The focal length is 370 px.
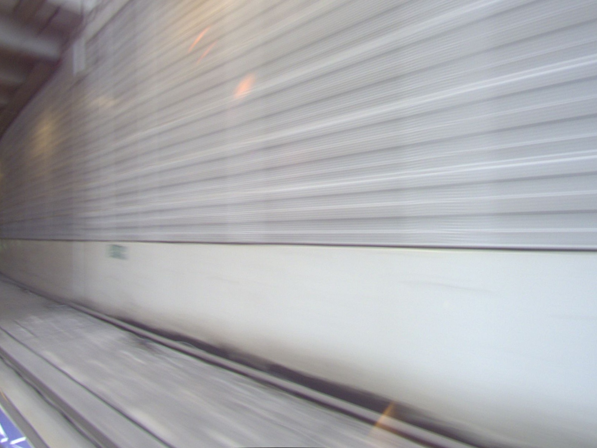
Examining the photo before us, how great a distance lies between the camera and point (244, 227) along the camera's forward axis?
3.81m

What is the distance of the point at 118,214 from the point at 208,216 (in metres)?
2.36

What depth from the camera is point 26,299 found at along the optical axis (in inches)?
319

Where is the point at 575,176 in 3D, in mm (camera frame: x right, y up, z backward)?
(1518, 253, -2113)

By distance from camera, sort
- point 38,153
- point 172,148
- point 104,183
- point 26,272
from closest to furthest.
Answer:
point 172,148, point 104,183, point 38,153, point 26,272

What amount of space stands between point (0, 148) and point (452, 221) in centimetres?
1639

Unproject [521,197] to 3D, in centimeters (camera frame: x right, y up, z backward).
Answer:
(131, 15, -225)

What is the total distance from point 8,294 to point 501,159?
35.1ft

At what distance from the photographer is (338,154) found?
10.1 feet

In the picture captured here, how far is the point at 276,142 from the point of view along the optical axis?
353 centimetres

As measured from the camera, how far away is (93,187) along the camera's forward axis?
6402 millimetres

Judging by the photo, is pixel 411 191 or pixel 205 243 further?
pixel 205 243

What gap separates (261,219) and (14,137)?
11.5 m

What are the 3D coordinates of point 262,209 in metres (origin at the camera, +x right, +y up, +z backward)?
(-0.36, 0.14, -3.67)

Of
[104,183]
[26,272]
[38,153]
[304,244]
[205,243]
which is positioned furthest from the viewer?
[26,272]

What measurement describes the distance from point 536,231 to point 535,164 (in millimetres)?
376

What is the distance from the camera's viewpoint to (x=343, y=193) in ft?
10.00

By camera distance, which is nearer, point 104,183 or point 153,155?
point 153,155

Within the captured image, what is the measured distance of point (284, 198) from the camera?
3437 millimetres

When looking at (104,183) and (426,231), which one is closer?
(426,231)

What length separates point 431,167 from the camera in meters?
2.61

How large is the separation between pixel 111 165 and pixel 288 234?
12.9ft

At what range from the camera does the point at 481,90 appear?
2385mm
